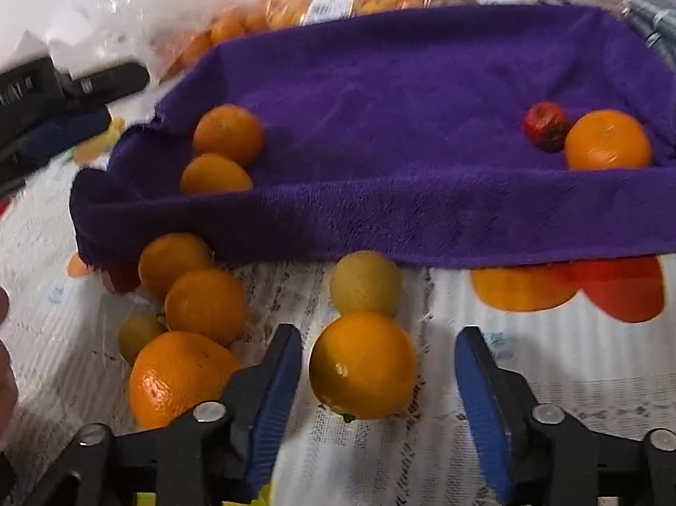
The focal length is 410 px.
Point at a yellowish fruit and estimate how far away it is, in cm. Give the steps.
Position in the image: (367, 282)
Opposite edges: (330, 281), (401, 284)
Apparent size = sqrt((401 - 330)**2 + (284 - 281)**2) = 71 px
Real size ~ 2.5 cm
Depth = focal length * real size / apparent size = 410 * 2.5 / 71 = 14.4 cm
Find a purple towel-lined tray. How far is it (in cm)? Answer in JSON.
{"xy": [400, 151], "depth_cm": 20.8}
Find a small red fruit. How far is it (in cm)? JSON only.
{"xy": [546, 124], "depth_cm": 17.9}
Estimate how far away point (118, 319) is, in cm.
17.1
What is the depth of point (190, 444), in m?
0.064
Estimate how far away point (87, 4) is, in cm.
25.8
